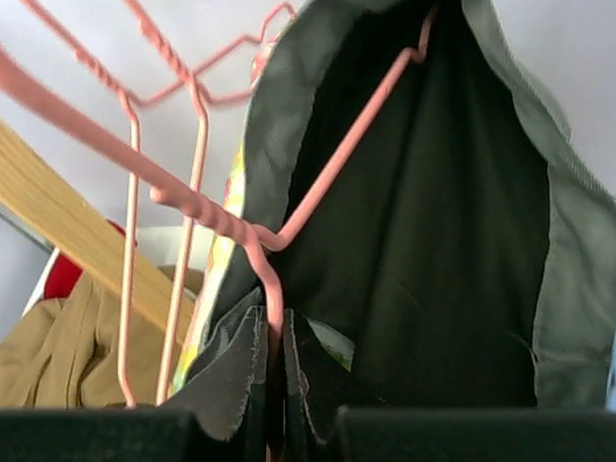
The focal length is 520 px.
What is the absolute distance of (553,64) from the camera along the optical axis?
52.3cm

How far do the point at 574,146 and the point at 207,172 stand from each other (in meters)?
0.475

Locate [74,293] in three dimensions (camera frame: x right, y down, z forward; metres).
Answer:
(-0.316, 0.084, 0.682)

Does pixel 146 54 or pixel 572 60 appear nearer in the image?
pixel 572 60

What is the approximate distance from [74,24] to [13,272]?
57.5 centimetres

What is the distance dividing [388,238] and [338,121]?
5.4 cm

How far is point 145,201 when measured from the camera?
86.2 cm

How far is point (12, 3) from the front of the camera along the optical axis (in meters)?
0.559

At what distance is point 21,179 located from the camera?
0.397 metres

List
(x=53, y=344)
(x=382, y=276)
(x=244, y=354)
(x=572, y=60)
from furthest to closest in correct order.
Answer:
(x=53, y=344)
(x=572, y=60)
(x=382, y=276)
(x=244, y=354)

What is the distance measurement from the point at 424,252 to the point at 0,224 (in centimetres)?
94.0

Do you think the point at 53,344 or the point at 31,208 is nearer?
the point at 31,208

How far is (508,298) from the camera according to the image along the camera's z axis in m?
0.232

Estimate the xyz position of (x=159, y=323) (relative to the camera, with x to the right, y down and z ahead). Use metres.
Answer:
(-0.164, 0.103, 0.562)

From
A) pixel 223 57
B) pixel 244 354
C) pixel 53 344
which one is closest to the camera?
pixel 244 354

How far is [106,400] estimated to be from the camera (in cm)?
58.1

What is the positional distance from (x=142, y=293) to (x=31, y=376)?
8.99 inches

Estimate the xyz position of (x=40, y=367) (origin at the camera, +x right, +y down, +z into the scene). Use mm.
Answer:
(-335, 171, 623)

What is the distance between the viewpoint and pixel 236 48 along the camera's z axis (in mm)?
561

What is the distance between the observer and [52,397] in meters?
0.586

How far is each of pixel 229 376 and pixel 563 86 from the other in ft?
1.820

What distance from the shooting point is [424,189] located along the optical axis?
9.18 inches
